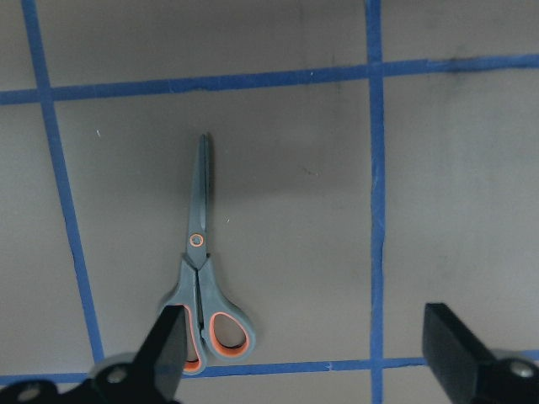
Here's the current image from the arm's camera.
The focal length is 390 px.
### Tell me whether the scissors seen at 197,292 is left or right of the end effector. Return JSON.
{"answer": "left"}

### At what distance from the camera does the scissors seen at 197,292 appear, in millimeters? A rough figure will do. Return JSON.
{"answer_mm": 316}

